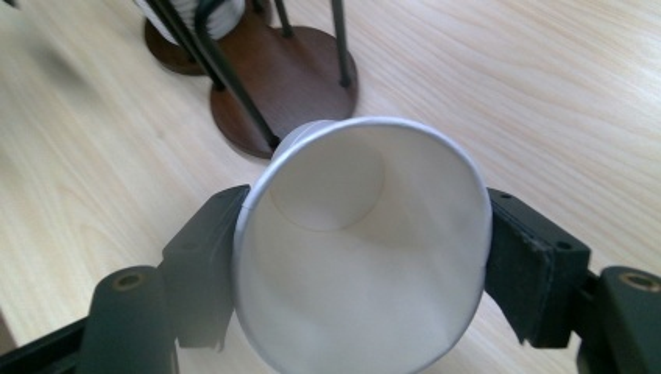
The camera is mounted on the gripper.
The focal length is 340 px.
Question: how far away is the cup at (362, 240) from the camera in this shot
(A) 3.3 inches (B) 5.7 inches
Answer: (B) 5.7 inches

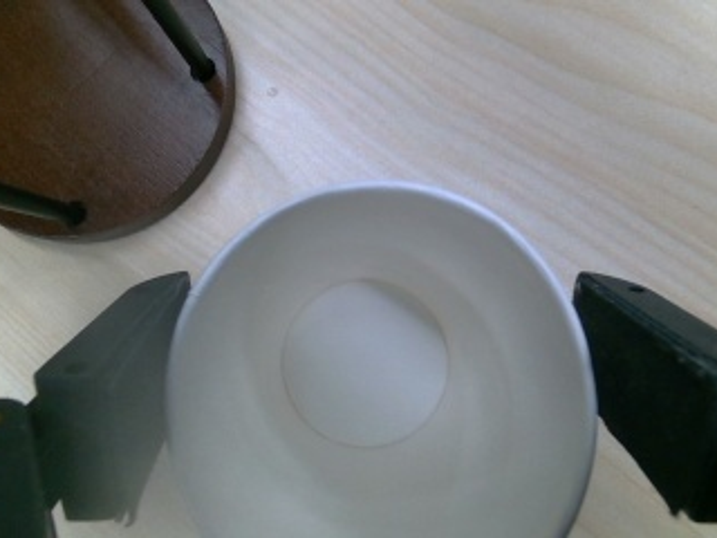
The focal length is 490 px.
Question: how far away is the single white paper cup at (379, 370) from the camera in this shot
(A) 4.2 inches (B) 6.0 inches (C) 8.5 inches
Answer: (B) 6.0 inches

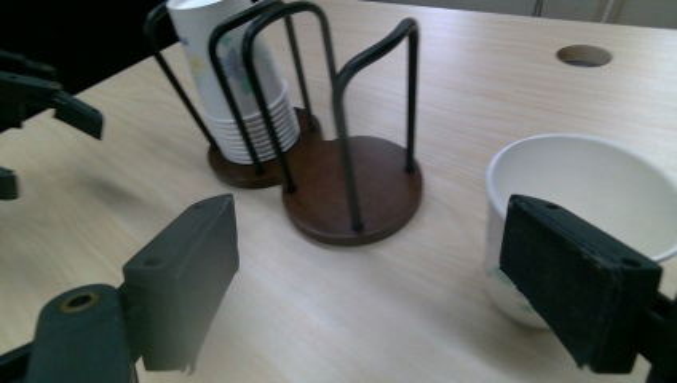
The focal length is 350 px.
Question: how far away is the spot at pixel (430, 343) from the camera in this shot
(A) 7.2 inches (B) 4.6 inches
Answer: (A) 7.2 inches

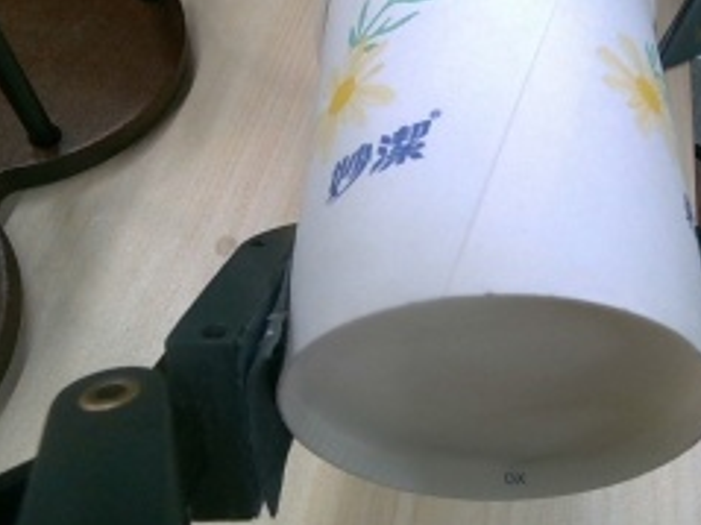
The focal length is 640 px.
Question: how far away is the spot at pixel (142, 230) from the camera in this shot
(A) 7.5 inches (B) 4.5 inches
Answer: (A) 7.5 inches

